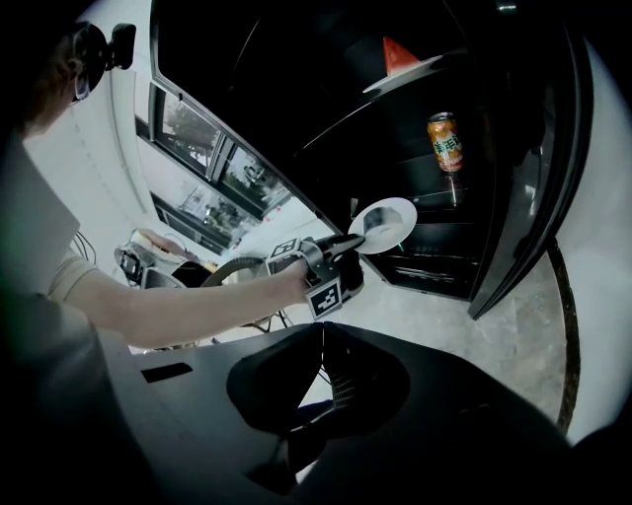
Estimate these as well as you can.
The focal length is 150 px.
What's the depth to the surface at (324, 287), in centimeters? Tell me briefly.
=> The surface at (324, 287) sits 20.7 centimeters from the camera.
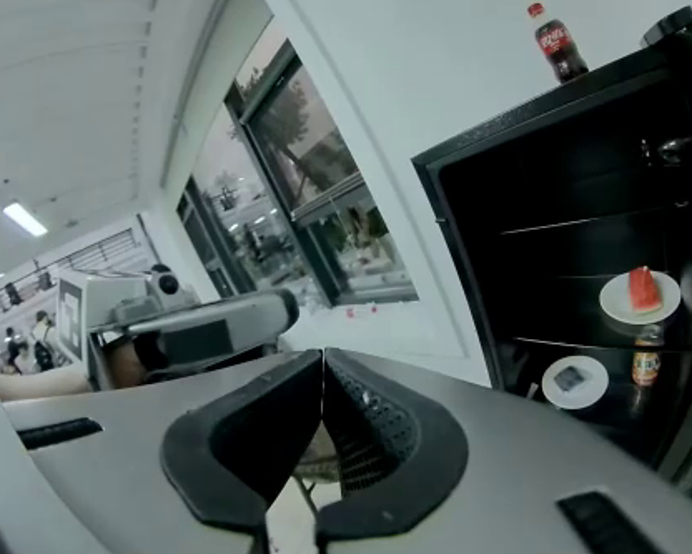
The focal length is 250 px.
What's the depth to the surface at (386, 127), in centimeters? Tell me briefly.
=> The surface at (386, 127) sits 68.2 centimeters from the camera.
